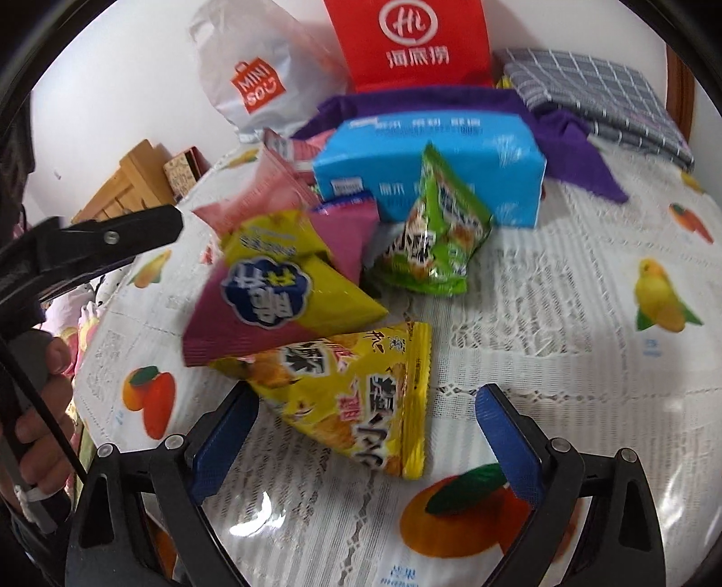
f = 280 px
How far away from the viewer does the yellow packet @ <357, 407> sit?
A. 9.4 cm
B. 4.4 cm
A
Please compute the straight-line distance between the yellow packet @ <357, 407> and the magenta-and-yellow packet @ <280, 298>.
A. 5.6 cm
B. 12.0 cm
A
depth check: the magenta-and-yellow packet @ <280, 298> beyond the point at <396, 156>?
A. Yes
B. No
B
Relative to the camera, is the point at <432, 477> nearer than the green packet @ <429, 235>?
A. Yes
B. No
A
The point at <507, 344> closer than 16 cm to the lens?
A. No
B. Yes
B
